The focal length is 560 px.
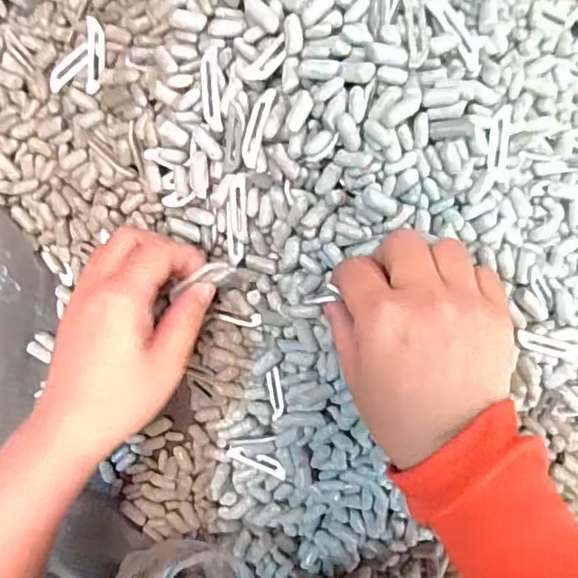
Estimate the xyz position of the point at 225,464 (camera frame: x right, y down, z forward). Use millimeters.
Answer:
(-43, 121, 375)

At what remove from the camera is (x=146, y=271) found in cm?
28.3

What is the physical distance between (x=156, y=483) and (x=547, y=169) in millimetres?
325

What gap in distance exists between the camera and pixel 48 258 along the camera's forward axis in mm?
383

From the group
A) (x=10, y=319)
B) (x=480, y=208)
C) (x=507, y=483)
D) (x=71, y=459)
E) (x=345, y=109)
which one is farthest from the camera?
(x=10, y=319)

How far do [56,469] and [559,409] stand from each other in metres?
0.301

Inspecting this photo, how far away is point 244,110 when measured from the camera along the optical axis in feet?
0.970

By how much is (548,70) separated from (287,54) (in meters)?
0.168

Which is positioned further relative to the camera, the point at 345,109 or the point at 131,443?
the point at 131,443

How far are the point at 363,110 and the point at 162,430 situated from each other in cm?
25.2

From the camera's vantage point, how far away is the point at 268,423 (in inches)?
13.89

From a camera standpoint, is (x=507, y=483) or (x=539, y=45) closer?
(x=507, y=483)

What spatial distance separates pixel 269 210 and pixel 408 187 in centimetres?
7.8

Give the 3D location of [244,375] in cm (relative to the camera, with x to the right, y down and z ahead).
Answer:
(-3.0, 5.8, 36.5)

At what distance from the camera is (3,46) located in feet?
1.191

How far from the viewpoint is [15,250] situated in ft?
1.211

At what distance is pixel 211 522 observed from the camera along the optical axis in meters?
0.379

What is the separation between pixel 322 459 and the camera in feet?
1.126

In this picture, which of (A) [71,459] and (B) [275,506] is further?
(B) [275,506]

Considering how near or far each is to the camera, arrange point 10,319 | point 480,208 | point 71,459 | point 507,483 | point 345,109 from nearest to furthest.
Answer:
point 507,483 < point 71,459 < point 345,109 < point 480,208 < point 10,319

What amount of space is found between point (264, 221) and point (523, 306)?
0.529 feet

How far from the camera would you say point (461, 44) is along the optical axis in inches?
11.80

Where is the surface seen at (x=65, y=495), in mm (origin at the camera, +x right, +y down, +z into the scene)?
(-106, 98, 255)
